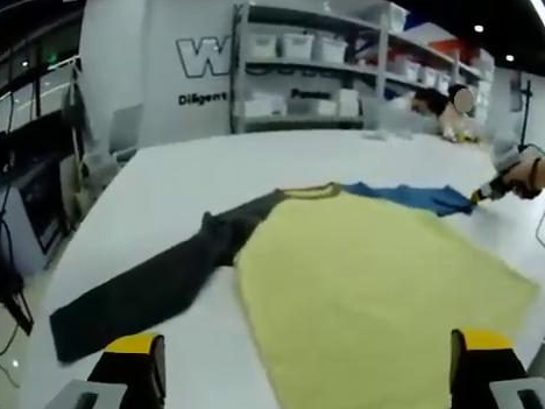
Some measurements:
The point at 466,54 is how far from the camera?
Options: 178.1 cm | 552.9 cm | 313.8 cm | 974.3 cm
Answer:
313.8 cm
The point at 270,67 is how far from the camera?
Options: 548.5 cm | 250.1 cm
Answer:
250.1 cm
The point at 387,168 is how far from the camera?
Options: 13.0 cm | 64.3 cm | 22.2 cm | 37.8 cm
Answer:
64.3 cm
